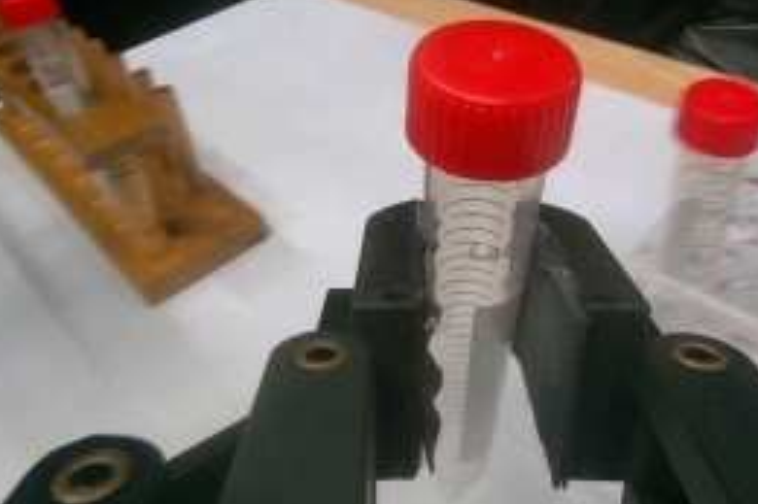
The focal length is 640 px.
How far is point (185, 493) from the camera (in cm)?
6.5
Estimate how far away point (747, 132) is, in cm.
14.9
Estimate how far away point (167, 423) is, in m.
0.246
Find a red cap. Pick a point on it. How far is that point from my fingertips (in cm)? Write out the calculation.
Where the fingertips would meet: pixel (460, 260), depth: about 11.2 cm
Red cap: pixel (494, 85), depth: about 5.9 cm
Forward = object depth - fingertip depth = 5.9 - 11.2 = -5.3 cm
Right of the fingertips: about -0.1 cm
Down from the fingertips: about -1.9 cm
Total distance = sqrt(forward^2 + right^2 + down^2) = sqrt((-5.3)^2 + (-0.1)^2 + (-1.9)^2) = 5.6 cm
